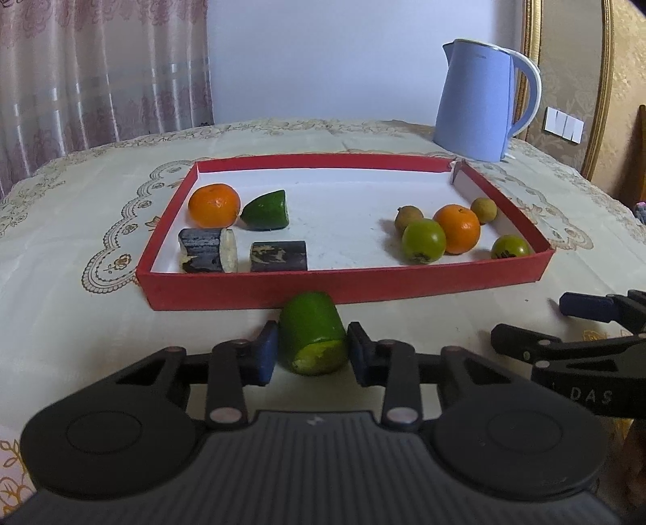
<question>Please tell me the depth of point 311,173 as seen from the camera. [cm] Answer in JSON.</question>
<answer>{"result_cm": 31.9}</answer>
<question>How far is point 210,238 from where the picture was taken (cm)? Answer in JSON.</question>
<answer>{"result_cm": 18.3}</answer>
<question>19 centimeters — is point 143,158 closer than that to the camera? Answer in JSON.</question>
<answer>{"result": false}</answer>
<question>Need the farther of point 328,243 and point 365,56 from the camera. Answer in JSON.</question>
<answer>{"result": "point 365,56"}</answer>
